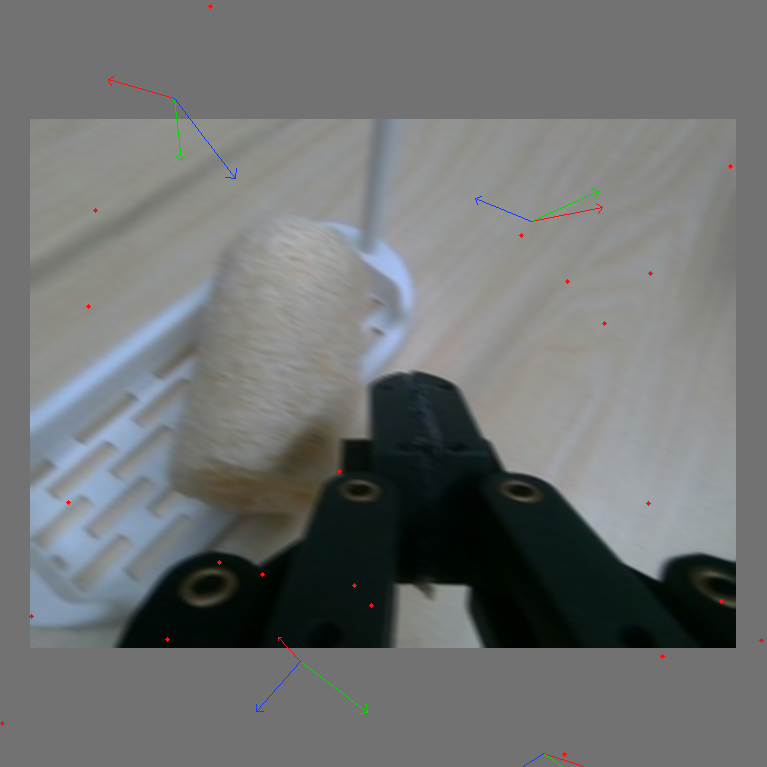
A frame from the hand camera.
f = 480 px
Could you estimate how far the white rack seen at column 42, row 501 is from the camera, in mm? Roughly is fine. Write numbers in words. One hundred forty-two millimetres
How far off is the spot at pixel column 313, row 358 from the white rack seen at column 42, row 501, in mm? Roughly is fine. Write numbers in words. Ninety-seven millimetres
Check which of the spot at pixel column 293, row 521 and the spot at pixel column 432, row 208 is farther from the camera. The spot at pixel column 432, row 208
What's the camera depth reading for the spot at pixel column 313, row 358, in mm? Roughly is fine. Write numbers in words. One hundred twenty-six millimetres
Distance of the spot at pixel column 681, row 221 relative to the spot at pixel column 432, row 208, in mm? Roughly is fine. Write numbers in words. One hundred thirty-two millimetres
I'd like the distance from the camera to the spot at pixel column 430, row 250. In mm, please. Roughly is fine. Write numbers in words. Two hundred fifteen millimetres
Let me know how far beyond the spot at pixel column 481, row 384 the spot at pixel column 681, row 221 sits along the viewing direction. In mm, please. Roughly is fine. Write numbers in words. Sixty-four millimetres
